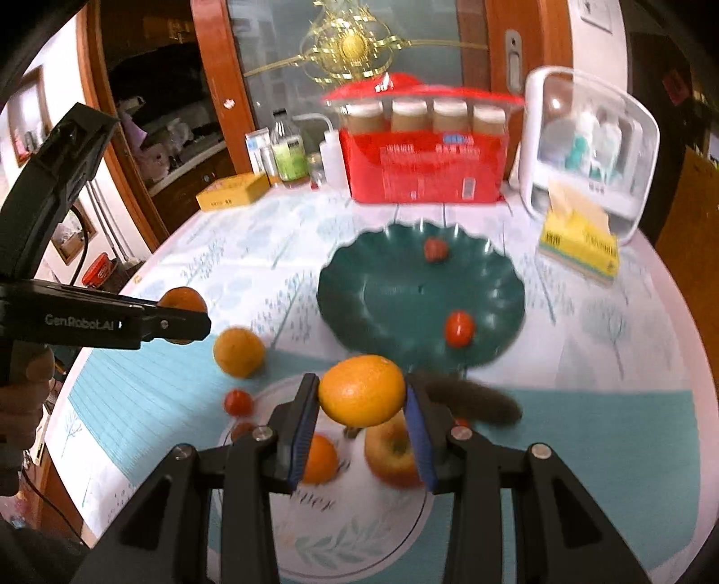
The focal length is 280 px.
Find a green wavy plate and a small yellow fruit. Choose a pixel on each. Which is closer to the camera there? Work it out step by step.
Green wavy plate: pixel (388, 303), depth ≈ 31.3 cm
Small yellow fruit: pixel (360, 392), depth ≈ 10.2 cm
Comparison: 10.2 < 31.3
Closer: small yellow fruit
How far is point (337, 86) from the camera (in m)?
0.488
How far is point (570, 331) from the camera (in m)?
0.254
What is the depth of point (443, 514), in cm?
16.5
